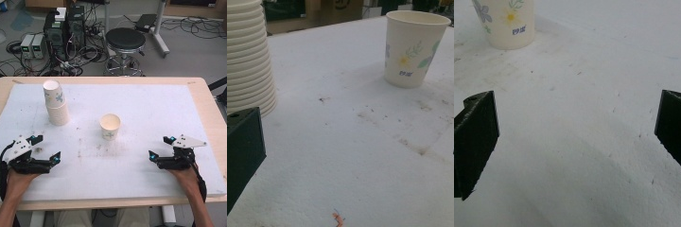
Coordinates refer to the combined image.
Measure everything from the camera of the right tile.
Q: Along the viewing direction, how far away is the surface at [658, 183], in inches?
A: 4.7 inches
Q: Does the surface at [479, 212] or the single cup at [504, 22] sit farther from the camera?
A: the single cup at [504, 22]
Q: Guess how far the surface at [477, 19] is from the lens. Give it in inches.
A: 10.6 inches
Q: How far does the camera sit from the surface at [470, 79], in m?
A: 0.184 metres
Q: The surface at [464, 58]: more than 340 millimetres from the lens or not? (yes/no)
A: no
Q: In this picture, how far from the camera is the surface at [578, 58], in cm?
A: 20.3 centimetres
